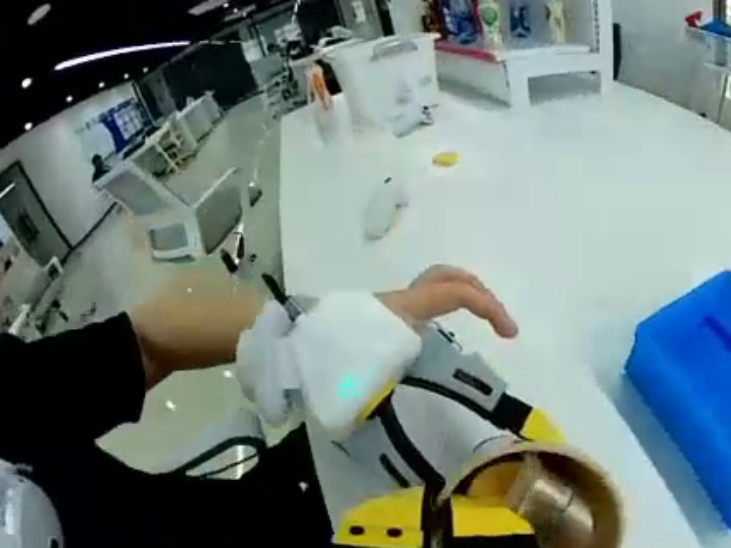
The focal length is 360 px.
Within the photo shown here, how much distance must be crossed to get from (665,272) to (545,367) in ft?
0.748

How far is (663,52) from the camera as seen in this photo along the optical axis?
1.457m

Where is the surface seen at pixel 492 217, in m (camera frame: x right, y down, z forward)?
(0.193, -0.091, 0.529)

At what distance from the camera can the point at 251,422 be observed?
21.42 inches

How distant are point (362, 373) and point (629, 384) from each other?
0.967 ft

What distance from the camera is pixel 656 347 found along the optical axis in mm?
223

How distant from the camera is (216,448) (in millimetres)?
498

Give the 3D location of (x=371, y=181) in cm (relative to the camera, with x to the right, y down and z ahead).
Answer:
(0.8, -19.2, 73.7)

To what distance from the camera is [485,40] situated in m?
0.840

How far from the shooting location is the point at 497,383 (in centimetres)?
20.4

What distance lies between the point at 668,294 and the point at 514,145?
1.565 feet

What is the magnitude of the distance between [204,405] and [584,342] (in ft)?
5.338

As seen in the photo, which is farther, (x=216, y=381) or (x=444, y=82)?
(x=216, y=381)

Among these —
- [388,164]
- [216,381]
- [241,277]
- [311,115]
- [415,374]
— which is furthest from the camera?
[241,277]

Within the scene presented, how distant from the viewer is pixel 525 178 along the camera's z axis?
1.929 feet

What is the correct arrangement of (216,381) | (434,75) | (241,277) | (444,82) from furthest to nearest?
1. (241,277)
2. (216,381)
3. (444,82)
4. (434,75)

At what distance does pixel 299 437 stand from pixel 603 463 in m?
0.420

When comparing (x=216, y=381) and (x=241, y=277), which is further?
(x=241, y=277)

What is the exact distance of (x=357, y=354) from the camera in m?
0.157

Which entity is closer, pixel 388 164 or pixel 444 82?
pixel 388 164

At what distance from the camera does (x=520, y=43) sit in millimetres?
879

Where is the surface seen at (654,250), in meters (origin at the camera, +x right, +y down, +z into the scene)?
(0.392, -0.047, 0.380)

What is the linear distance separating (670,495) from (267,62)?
288.95 inches
